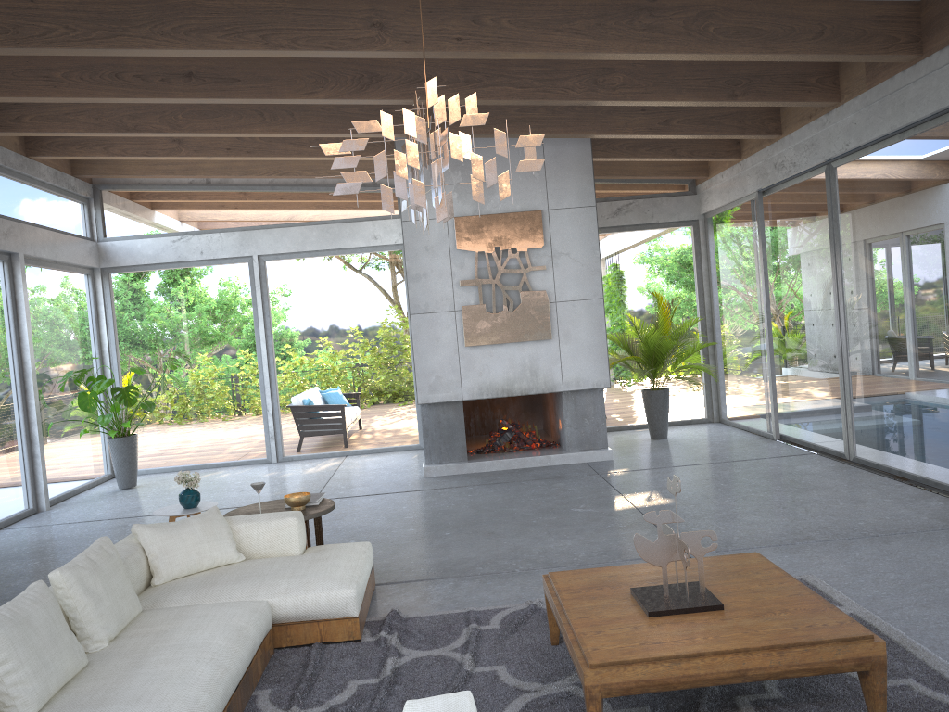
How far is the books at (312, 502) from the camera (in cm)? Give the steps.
Endpoints: (286, 504), (323, 499)
True span ~ 24.9 cm
Apparent span = sqrt((323 - 286)**2 + (504 - 499)**2) = 37 px
Focal length ~ 820 px
Depth = focal length * true span / apparent span = 820 * 24.9 / 37 = 551.8 cm
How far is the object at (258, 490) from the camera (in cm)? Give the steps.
Endpoints: (262, 481), (259, 513)
True span ~ 20.3 cm
Apparent span = sqrt((262 - 259)**2 + (513 - 481)**2) = 32 px
Depth = focal length * true span / apparent span = 820 * 20.3 / 32 = 520.2 cm
